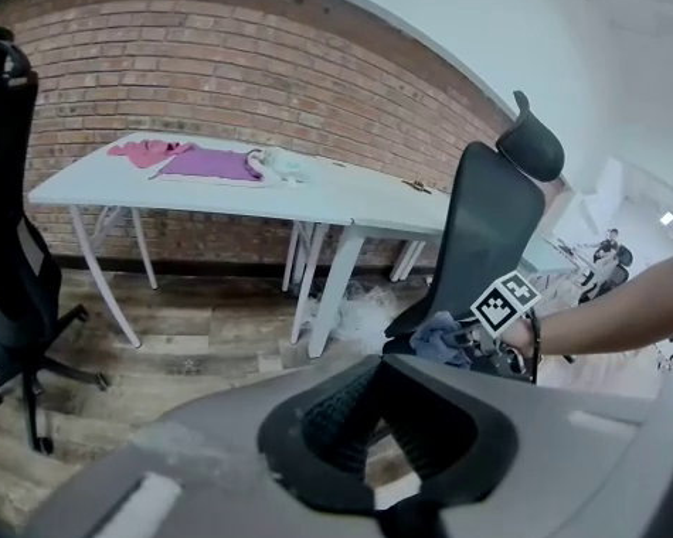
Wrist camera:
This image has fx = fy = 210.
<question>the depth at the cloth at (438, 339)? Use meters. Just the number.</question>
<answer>0.409</answer>
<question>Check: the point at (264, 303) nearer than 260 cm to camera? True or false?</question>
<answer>true</answer>
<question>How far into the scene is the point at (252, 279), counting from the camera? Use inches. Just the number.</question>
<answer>49.6</answer>
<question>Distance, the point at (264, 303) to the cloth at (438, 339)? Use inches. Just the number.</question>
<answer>38.0</answer>
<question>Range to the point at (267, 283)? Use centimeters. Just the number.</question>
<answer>126.9</answer>
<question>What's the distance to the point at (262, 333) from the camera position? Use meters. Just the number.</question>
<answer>1.028</answer>
